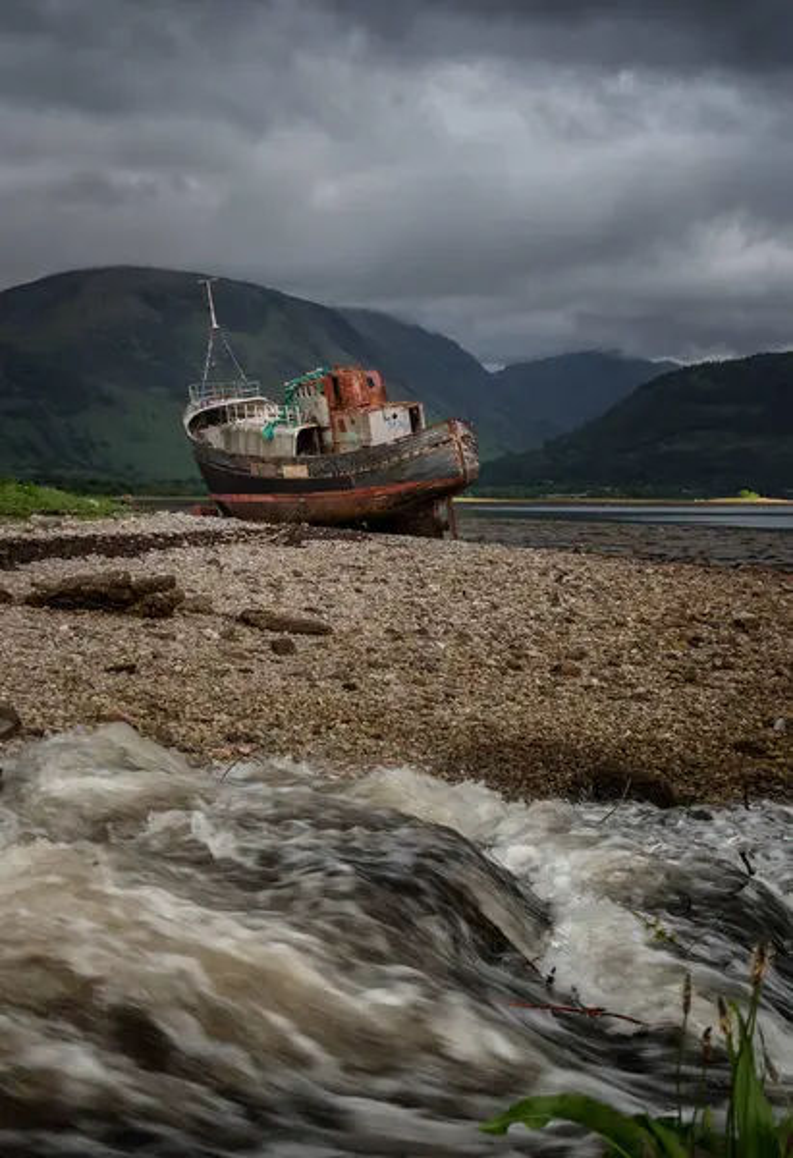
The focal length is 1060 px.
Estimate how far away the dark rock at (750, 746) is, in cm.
1034.4
